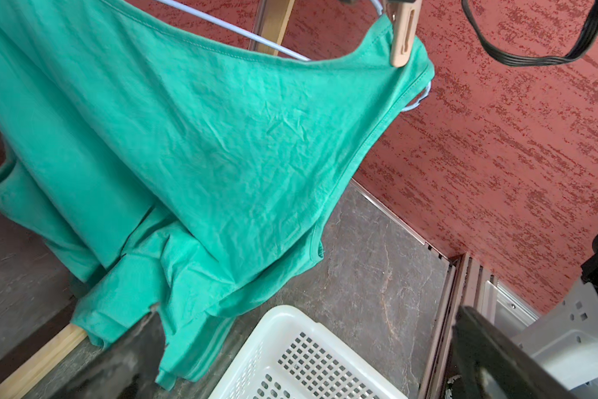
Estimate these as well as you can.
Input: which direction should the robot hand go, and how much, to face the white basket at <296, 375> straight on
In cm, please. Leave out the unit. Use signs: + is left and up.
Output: (+1.8, -34.8)
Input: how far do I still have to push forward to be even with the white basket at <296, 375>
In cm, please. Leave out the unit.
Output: 17.2
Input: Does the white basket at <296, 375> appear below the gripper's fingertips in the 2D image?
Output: yes
